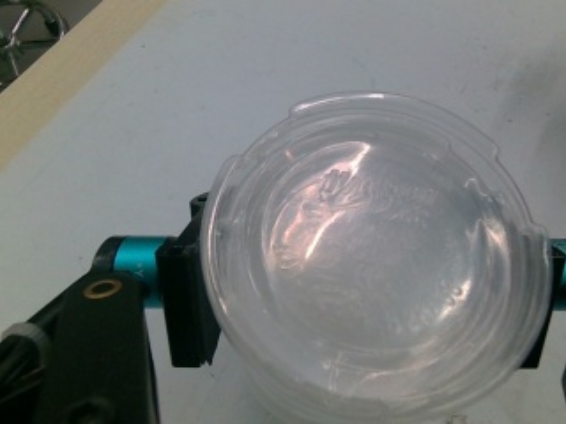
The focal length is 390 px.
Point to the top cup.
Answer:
(370, 257)

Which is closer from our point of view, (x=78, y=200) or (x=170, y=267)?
(x=170, y=267)

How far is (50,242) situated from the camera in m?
0.251

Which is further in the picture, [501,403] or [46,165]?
[46,165]

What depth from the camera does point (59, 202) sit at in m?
0.263

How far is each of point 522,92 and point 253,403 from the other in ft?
0.994

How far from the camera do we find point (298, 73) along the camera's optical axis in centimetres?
30.8

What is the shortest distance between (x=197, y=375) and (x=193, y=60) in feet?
0.774

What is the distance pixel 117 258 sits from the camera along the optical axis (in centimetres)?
8.7

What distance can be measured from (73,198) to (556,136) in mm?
352

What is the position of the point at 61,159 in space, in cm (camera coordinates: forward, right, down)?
(27.7, -15.4, -3.7)

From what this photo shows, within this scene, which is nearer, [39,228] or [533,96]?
[39,228]

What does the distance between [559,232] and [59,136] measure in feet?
1.168

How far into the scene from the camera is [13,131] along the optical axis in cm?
31.0

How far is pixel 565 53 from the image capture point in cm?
31.3

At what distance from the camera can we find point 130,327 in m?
0.063

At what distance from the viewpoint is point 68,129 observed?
0.288 meters

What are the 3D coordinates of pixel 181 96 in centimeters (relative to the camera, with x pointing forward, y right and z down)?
(30.0, -7.7, -8.9)
